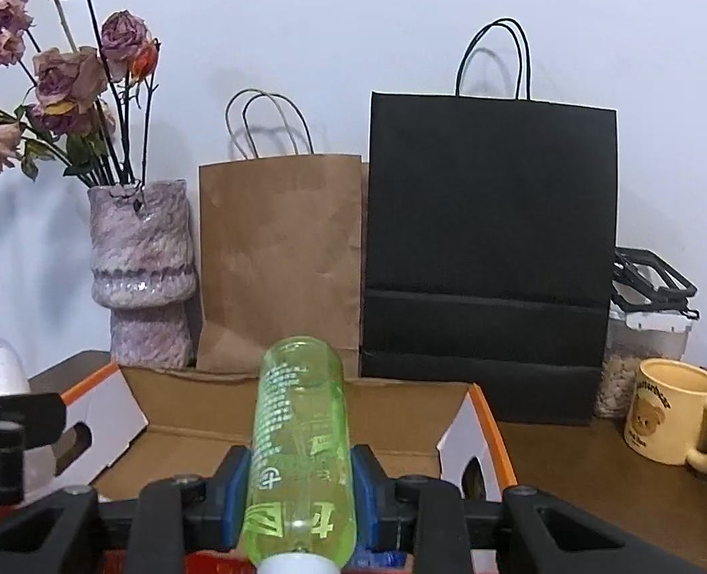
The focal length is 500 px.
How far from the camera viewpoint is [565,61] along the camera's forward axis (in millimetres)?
529

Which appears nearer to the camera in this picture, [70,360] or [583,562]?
[583,562]

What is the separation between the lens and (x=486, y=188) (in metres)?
0.474

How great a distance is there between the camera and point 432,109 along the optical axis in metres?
0.475

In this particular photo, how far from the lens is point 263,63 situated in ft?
1.935

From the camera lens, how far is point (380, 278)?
1.658ft

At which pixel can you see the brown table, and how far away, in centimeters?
(602, 487), 37.0 centimeters

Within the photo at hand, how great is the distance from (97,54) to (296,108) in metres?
0.243

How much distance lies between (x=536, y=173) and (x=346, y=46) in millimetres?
282

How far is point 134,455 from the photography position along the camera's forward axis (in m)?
0.397

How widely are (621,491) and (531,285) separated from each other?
21.6 cm

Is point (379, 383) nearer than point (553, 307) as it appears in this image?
Yes

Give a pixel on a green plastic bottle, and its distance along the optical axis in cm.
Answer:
(302, 452), 12.3 cm

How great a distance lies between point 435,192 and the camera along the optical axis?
0.484 m

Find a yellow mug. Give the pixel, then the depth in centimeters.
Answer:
(678, 421), 38.8 centimeters

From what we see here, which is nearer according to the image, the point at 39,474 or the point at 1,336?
the point at 39,474

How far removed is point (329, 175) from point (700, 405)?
45.4 cm

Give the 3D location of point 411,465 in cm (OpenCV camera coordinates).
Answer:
(5.2, 15.2, 40.8)

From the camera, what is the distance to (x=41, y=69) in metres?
0.403

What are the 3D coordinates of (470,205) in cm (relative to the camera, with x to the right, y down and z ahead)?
(11.5, -8.1, 47.9)
